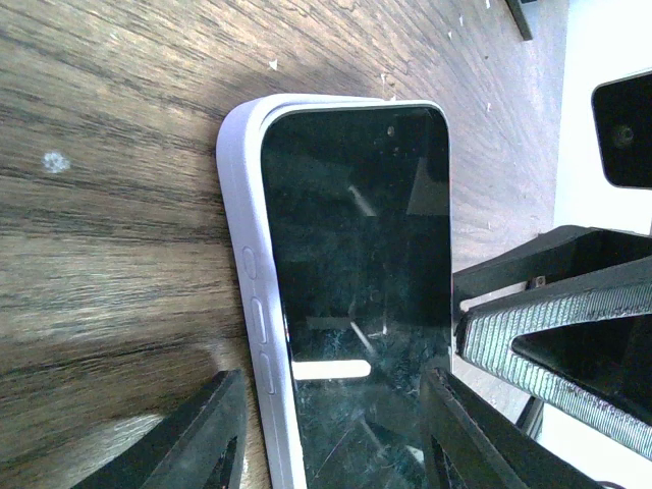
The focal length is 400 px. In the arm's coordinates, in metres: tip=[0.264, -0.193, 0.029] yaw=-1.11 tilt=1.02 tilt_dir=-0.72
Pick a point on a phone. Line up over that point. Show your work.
Phone: at (336, 191)
Going straight down, the gripper lands at: (304, 385)
Offset right in the image ≈ 0.010 m
Offset up in the image ≈ 0.049 m
Image right, in the arm's axes = (cos(yaw), sin(yaw)) = (cos(-1.11), sin(-1.11)) = (0.445, -0.896)
Image up, in the arm's axes = (-sin(yaw), cos(yaw)) = (0.896, 0.445)
Move = offset right × image right + offset up × image up = 0.010 × (0.445, -0.896) + 0.049 × (0.896, 0.445) = (0.048, 0.013) m
Goal = tip + move = (0.264, -0.193) + (0.048, 0.013) = (0.312, -0.180) m
Distance to move = √(0.048² + 0.013²) = 0.050 m
Lined up already (within 0.02 m)? 0.050 ≥ 0.02, so no
